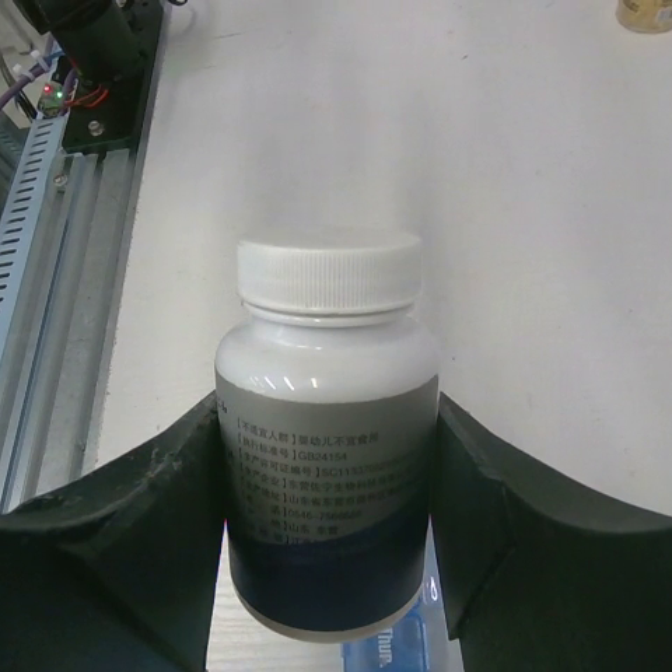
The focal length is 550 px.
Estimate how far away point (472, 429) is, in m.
0.115
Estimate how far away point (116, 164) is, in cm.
46.4
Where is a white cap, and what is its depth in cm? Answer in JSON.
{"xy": [331, 269], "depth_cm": 9.8}
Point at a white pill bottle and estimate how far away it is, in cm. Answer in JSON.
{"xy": [328, 377], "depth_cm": 10.2}
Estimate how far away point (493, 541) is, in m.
0.085
